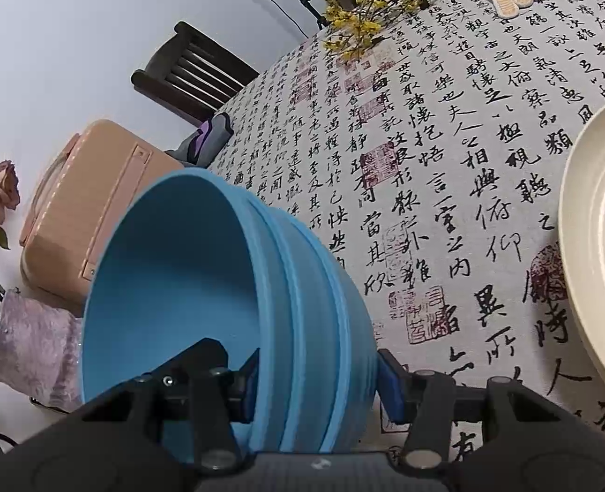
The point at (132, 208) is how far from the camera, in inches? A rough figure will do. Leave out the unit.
6

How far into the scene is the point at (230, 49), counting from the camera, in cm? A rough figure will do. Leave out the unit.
127

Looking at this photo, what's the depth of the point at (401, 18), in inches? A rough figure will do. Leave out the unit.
17

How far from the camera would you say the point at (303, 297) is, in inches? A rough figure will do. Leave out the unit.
4

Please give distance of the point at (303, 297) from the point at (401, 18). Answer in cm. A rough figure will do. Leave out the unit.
53

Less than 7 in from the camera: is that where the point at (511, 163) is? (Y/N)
N

